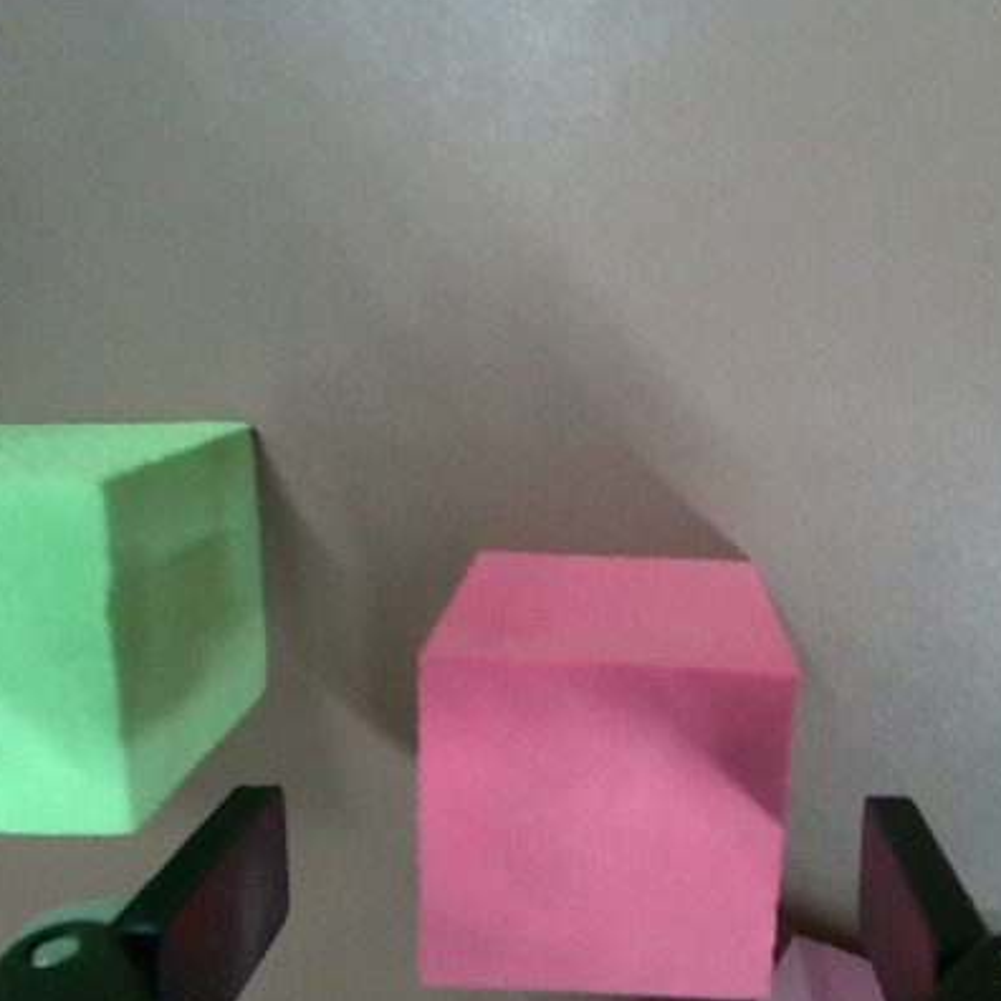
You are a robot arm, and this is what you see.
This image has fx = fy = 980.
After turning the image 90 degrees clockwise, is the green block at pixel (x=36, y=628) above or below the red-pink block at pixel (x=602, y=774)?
above

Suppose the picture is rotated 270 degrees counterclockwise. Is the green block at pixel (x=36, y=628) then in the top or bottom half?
top

